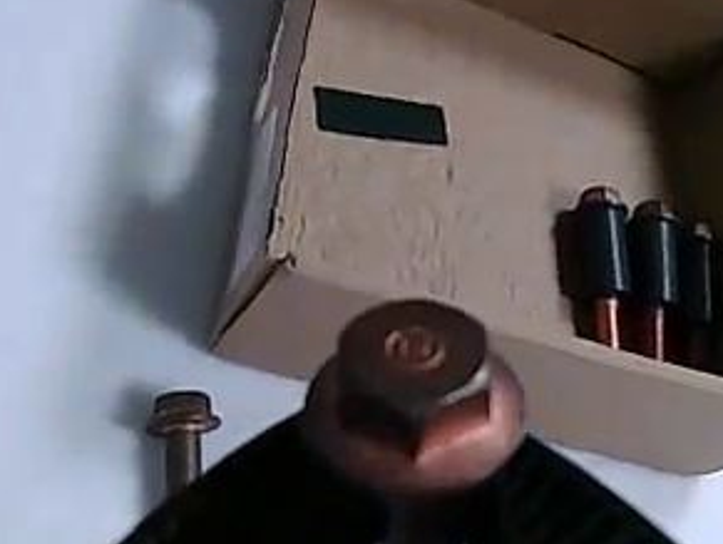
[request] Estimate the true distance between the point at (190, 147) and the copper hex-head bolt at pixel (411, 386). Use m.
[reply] Roughly 0.284 m.
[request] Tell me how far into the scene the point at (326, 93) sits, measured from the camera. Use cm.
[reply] Approximately 41.3 cm.
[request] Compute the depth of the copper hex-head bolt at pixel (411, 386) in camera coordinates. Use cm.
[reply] Somewhere near 11.0 cm.
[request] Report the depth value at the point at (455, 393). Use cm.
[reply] It's roughly 11.0 cm from the lens.
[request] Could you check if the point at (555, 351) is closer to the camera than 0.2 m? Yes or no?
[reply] no
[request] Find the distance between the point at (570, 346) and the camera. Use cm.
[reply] The depth is 31.6 cm.
